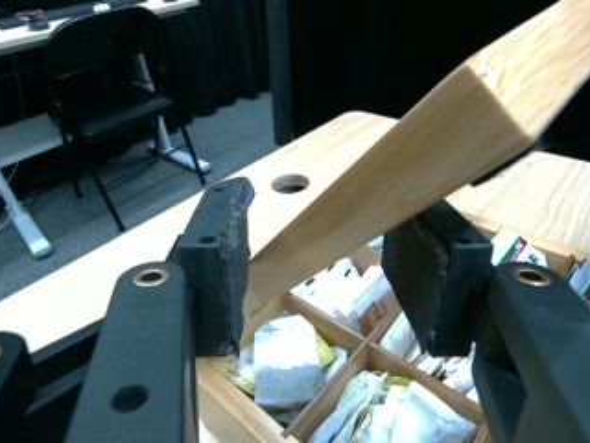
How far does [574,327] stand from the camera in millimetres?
61

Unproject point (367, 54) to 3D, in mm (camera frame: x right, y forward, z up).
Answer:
(212, 1163, 485)

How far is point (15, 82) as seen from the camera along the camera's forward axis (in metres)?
1.796

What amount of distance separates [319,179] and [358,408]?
356mm

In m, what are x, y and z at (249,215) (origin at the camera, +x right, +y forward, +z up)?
(-0.053, 0.474, 0.008)

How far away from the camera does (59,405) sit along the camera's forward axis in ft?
0.203

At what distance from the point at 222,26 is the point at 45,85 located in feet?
3.705

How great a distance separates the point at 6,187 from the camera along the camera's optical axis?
1.641 metres

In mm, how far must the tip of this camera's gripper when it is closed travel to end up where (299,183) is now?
421

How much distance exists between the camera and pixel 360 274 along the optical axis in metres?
0.305

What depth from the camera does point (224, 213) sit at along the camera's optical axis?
9.3 cm

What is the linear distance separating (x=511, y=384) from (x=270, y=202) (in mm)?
433

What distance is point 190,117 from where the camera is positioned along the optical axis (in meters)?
2.550

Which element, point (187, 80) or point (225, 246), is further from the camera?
point (187, 80)

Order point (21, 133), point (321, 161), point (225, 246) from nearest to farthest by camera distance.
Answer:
point (225, 246) → point (321, 161) → point (21, 133)

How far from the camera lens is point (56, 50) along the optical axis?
1241mm

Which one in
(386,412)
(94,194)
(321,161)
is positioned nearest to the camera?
(386,412)

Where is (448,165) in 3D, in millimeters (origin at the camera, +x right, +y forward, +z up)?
(25, 66, 9)

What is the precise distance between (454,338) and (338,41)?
127.1cm

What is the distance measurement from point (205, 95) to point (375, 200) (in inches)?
102.62

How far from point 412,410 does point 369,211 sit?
0.507ft

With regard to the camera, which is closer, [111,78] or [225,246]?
[225,246]

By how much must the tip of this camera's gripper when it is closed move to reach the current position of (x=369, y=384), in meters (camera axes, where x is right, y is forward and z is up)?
(0.036, 0.105, -0.092)

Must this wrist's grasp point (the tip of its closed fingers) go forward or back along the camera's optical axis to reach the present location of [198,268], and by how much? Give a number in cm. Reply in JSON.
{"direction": "back", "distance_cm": 2.8}

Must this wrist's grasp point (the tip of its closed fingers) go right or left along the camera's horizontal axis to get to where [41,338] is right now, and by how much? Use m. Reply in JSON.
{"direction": "left", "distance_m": 0.227}

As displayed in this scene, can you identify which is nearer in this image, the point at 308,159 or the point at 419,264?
the point at 419,264

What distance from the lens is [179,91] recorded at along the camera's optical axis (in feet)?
7.929
